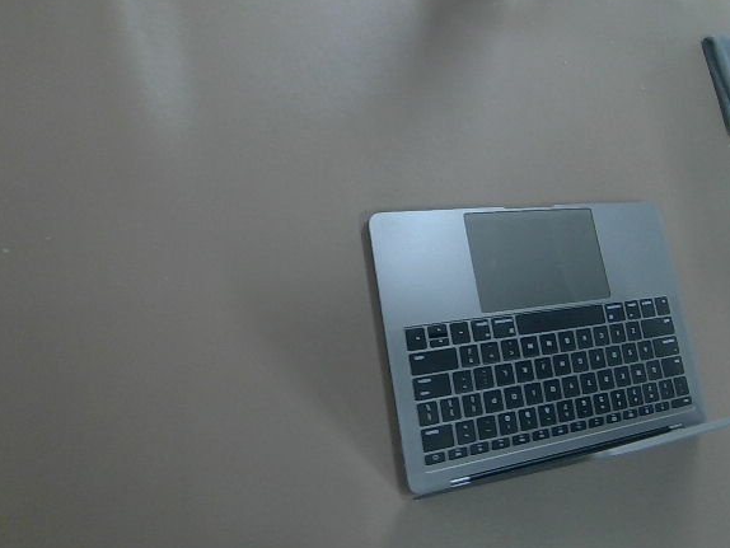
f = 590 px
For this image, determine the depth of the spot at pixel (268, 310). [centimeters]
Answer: 42.1 centimeters
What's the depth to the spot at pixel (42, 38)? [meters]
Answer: 0.410 meters
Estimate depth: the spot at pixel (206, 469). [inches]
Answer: 15.1 inches
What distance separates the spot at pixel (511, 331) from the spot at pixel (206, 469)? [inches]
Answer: 9.9 inches
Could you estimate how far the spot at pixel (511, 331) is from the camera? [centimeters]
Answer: 47.5 centimeters
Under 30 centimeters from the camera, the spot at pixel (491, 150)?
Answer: no
